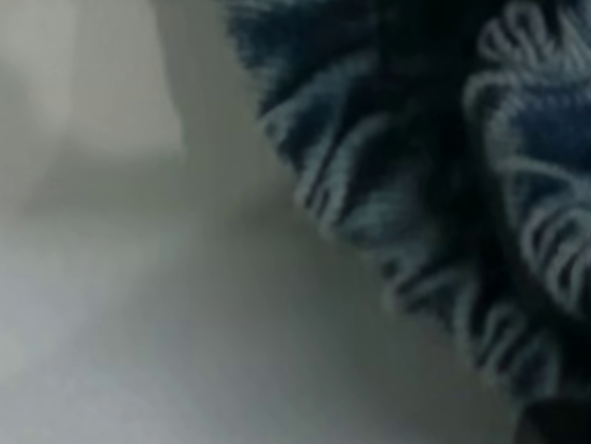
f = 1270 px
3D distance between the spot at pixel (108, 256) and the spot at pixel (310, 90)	4.2 centimetres
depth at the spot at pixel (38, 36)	15.0 centimetres
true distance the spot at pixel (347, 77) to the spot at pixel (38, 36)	4.3 centimetres
